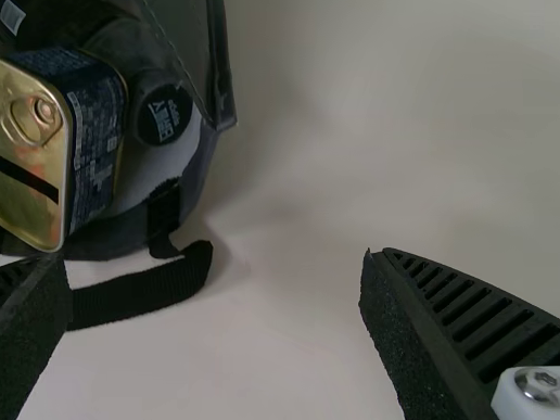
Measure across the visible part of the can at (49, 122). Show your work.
Physical span ~ 9.7 cm
Edges: (43, 50), (61, 245)
Apparent span = sqrt((61 - 43)**2 + (245 - 50)**2) = 196 px
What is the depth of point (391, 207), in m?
0.216
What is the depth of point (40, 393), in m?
0.230
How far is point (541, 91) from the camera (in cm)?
21.6
